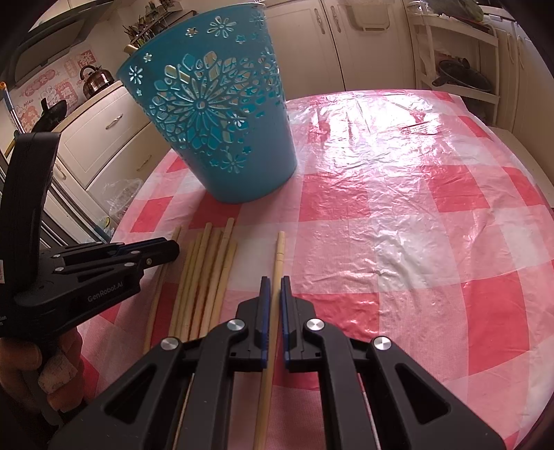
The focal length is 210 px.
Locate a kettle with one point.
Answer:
(97, 78)

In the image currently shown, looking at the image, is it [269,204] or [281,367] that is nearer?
[281,367]

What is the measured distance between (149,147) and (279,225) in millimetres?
1331

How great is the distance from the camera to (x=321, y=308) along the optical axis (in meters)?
0.12

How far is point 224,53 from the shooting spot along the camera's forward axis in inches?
3.68

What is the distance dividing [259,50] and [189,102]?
6.0cm

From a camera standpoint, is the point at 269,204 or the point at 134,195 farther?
the point at 134,195

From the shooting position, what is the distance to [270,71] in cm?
12.3

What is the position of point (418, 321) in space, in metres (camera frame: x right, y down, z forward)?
(0.077, 0.050, 0.090)

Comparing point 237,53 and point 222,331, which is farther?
point 237,53

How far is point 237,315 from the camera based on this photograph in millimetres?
90

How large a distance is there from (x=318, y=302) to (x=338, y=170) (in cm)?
12.3

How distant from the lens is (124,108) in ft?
2.80

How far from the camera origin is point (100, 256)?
0.437ft

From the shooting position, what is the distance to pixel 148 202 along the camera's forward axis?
260mm

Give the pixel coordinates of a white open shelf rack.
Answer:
(460, 62)

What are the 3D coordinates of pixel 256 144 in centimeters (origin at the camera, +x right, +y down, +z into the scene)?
(-1.6, -6.7, 15.3)

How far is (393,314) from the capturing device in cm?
9.9

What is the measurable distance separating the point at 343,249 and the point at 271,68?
5.54 inches
